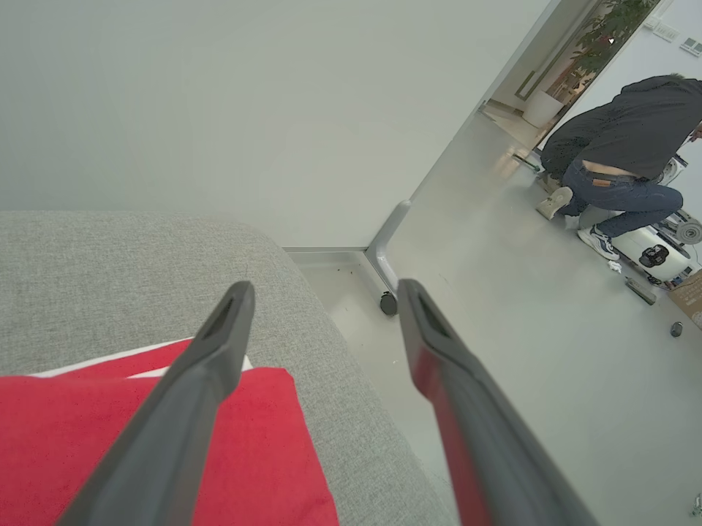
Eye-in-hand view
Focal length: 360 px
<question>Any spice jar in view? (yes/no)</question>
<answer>No.</answer>
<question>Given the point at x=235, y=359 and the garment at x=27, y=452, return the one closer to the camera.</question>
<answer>The point at x=235, y=359 is closer.</answer>
